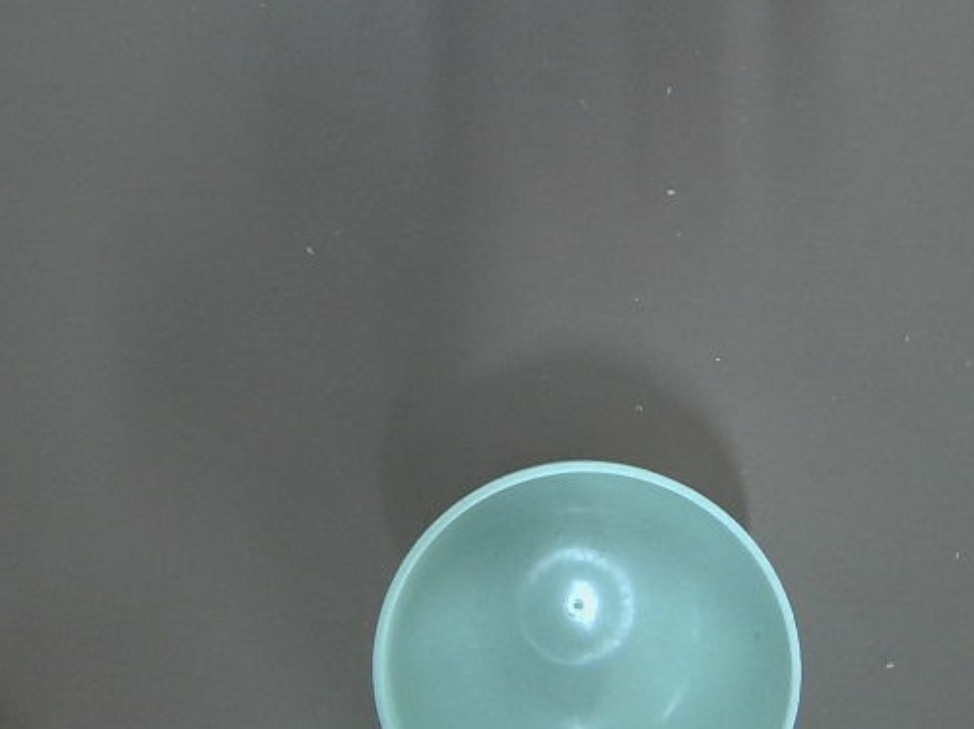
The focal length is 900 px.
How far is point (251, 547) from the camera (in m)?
0.342
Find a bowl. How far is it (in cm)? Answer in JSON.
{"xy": [586, 613], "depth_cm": 33.7}
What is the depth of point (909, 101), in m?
0.326
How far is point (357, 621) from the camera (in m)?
0.343
